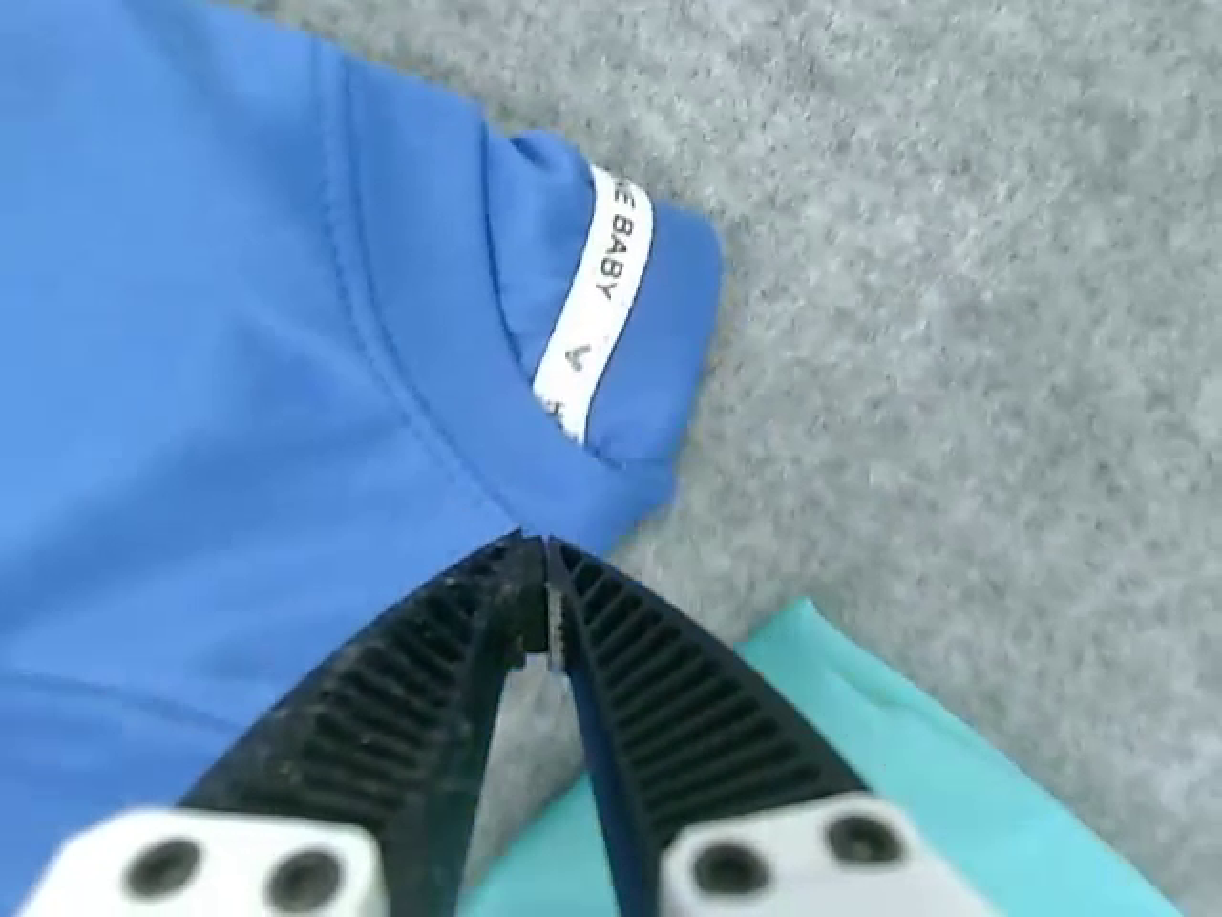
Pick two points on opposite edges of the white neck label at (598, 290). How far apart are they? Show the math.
Real size ≈ 4.6 cm
Edges: (562, 427), (628, 180)
Size in the image = √((628 - 562)² + (427 - 180)²) = 256 px
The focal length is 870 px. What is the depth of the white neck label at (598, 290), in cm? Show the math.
Distance from the camera = focal length · real size / size in the image = 870 · 4.6 / 256 = 15.6 cm
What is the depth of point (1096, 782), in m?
0.213
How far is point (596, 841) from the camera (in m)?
0.183
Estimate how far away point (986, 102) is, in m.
0.162
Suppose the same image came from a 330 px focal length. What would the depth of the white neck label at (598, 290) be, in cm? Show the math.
Distance from the camera = focal length · real size / size in the image = 330 · 4.6 / 256 = 5.9 cm
